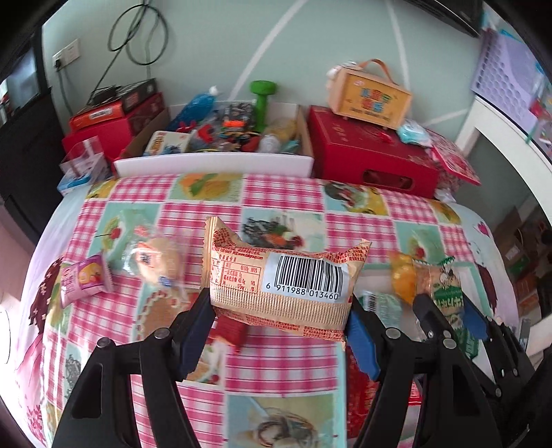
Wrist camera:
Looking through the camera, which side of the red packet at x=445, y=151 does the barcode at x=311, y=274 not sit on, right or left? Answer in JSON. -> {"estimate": "right"}
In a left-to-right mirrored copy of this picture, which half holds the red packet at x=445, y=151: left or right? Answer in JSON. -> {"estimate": "left"}
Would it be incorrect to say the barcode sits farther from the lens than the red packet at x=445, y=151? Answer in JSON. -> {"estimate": "yes"}
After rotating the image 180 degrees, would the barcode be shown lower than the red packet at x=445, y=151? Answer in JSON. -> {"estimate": "no"}
